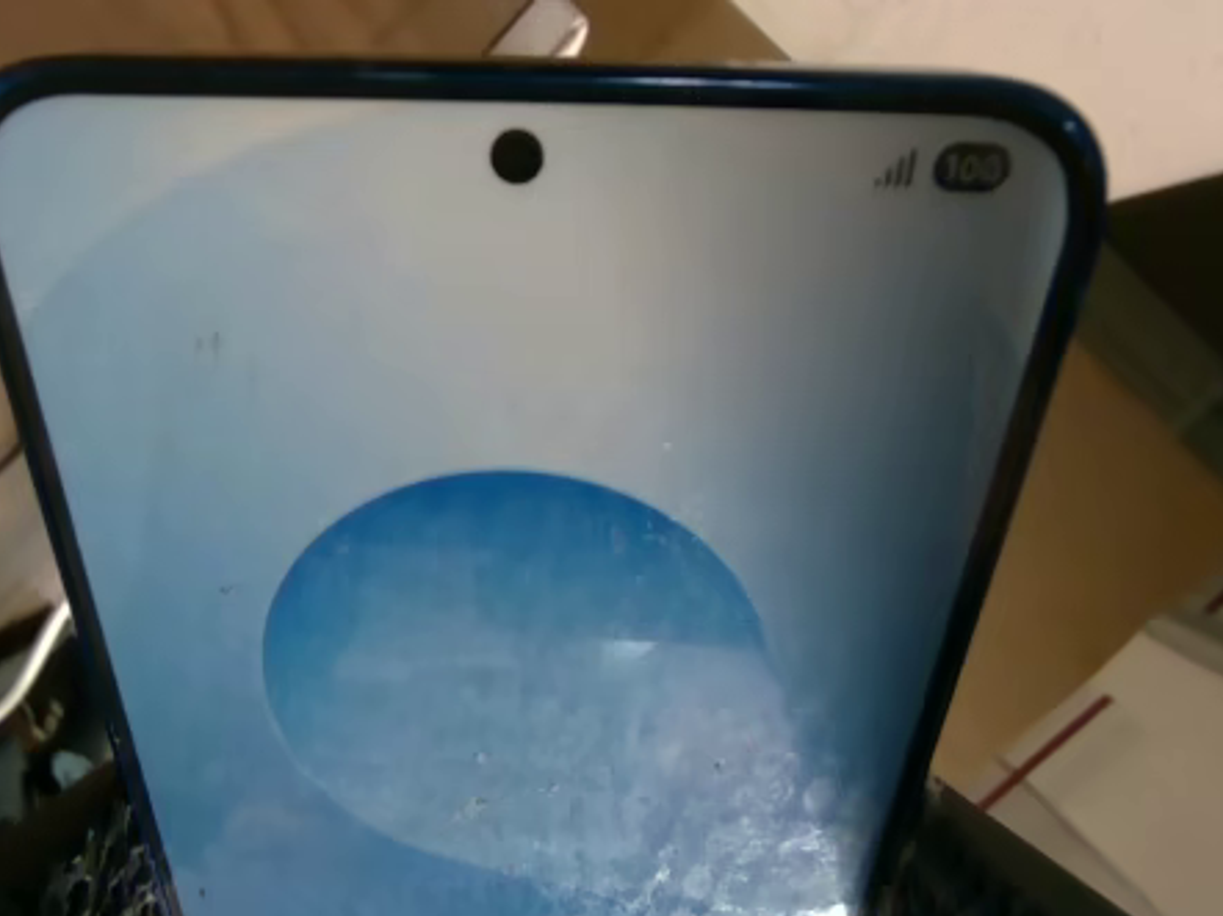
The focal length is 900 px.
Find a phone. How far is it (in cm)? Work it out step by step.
Pixel: (529, 361)
Edge pixels: (48, 523), (1000, 537)
Apparent span = √((1000 - 48)² + (537 - 523)²) = 952 px
Physical span ≈ 7.3 cm
Distance from the camera = focal length · physical span / apparent span = 900 · 7.3 / 952 = 6.9 cm
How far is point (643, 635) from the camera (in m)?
0.07
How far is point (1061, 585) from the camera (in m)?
0.91
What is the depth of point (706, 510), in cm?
6.8
